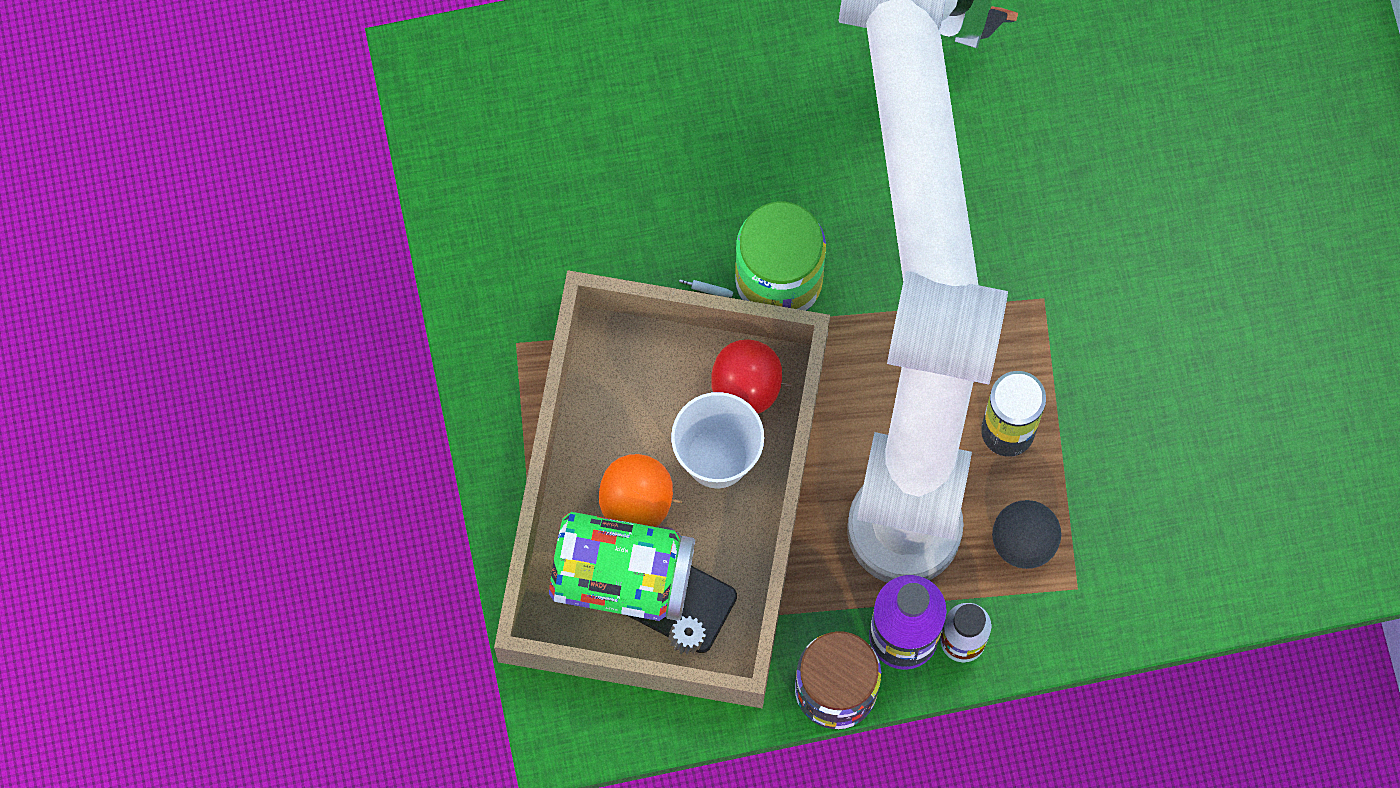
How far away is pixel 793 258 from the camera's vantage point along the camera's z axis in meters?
3.71

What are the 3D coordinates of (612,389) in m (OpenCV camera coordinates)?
(-0.086, -0.004, 3.814)

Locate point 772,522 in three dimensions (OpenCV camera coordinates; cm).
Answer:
(7.1, 12.6, 377.9)

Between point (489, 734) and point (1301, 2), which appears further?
point (489, 734)

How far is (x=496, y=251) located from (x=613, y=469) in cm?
28.1

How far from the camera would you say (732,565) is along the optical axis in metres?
3.77

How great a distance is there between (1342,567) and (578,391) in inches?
30.22

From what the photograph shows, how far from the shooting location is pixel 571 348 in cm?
381.7

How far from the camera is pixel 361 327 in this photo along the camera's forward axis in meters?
4.65

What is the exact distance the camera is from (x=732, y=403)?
374.0cm

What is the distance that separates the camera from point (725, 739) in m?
3.73

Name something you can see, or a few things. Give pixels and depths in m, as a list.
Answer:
- cup (717,438): 3.797 m
- bottle (907,622): 3.607 m

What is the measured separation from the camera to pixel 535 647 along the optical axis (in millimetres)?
3674

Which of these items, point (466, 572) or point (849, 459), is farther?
point (466, 572)

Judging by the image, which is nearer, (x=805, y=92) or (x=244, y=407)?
(x=805, y=92)

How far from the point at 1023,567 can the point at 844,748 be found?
2.743 ft

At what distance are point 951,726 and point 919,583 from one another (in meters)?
0.93

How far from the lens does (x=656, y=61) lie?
3906 mm
